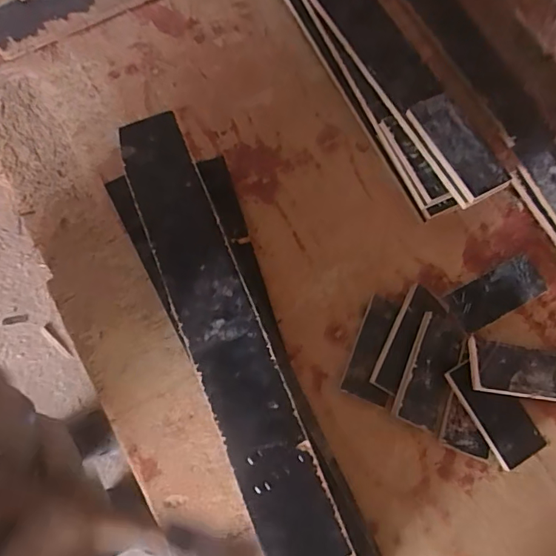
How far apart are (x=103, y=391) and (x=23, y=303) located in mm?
773

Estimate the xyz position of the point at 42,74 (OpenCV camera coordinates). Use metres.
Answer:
(-0.342, -0.296, 0.695)

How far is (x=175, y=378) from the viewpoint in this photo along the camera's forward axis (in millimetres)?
593

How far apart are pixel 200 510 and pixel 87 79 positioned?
0.611 metres

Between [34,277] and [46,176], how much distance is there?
26.80 inches

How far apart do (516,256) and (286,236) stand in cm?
31.8

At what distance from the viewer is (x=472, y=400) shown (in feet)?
1.908

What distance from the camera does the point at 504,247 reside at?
0.660m

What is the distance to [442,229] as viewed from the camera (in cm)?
66.1

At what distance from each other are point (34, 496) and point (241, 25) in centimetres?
68.6

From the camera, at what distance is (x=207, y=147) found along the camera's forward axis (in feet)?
2.218

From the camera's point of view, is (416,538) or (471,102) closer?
(416,538)

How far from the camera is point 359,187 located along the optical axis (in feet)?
2.197

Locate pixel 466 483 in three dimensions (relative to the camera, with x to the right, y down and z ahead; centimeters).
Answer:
(23.1, 25.1, 57.2)

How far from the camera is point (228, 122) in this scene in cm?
69.3

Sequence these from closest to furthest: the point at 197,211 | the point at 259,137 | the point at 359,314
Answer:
the point at 197,211 < the point at 359,314 < the point at 259,137

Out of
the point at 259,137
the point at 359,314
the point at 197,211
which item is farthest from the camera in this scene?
the point at 259,137

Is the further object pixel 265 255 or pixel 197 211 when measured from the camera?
pixel 265 255

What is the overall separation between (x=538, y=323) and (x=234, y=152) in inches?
18.86

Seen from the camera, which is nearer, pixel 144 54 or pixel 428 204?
pixel 428 204

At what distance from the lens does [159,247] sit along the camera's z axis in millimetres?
542

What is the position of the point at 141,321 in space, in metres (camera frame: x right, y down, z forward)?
(-0.176, 0.056, 0.613)

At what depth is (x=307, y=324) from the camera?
2.029 feet
